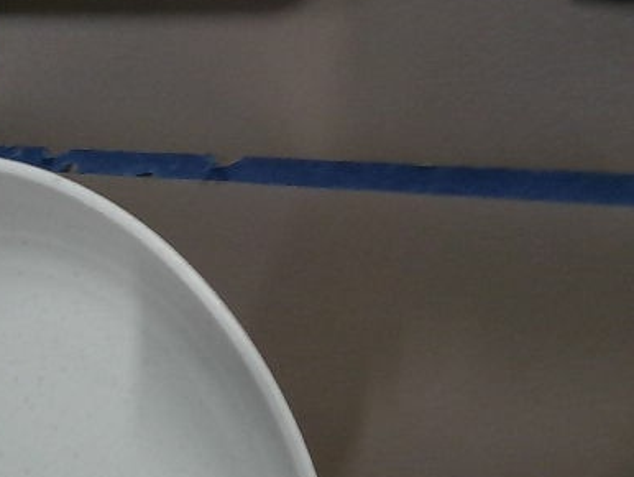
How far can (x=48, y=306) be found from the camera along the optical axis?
191 mm

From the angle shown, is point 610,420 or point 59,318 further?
point 610,420

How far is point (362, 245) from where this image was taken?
256 mm

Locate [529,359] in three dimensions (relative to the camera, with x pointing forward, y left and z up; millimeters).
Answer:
(236, -64, -37)

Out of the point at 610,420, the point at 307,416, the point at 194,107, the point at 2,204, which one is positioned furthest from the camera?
the point at 194,107

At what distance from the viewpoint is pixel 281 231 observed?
0.875ft

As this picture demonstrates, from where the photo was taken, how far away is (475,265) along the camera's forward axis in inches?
9.57

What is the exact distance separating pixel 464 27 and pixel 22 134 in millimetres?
184

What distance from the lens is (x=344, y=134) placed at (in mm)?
261

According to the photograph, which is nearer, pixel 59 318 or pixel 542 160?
pixel 59 318

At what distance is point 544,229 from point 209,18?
143 mm

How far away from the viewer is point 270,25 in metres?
0.272

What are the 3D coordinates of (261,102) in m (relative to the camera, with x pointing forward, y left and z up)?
(0.272, 0.020, 0.049)

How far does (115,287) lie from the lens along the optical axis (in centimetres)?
18.4

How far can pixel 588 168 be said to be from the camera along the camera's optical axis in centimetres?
23.3

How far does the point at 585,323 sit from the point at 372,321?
0.065 metres

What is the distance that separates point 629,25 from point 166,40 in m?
0.162

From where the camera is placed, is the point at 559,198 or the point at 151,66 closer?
the point at 559,198

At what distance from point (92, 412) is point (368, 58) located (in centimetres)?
14.6

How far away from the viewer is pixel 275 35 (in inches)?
10.70

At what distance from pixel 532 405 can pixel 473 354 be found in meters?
0.022

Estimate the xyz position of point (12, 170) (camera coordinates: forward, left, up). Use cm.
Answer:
(17.7, 7.3, 1.6)

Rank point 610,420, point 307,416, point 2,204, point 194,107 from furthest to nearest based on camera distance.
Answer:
point 194,107
point 307,416
point 610,420
point 2,204
